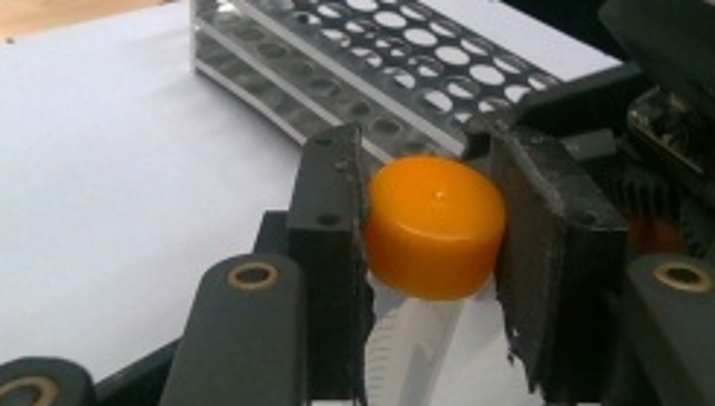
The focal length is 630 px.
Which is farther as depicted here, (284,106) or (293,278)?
(284,106)

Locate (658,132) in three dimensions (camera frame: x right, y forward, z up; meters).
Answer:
(0.073, 0.152, 0.017)

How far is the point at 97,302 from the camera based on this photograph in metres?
0.276

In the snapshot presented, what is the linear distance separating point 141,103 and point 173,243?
0.395 feet

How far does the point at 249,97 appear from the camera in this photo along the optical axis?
15.06 inches

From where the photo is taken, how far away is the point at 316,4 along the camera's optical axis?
0.362 meters

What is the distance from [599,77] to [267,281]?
0.134 metres

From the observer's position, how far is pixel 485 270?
0.321 feet

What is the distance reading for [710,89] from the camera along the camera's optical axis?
12.8 cm

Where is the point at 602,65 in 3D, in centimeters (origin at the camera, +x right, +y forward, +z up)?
(20.5, 52.1, 11.5)

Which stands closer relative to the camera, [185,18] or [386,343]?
[386,343]

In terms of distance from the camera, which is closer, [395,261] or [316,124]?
[395,261]

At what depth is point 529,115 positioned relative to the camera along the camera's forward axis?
0.173 metres

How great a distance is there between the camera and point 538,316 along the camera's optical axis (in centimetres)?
8.4

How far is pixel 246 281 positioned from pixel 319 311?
1.2 cm

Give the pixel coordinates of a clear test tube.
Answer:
(398, 381)

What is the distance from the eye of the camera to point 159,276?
0.958 feet

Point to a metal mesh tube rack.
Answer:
(372, 39)

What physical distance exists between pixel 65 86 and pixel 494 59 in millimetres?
259
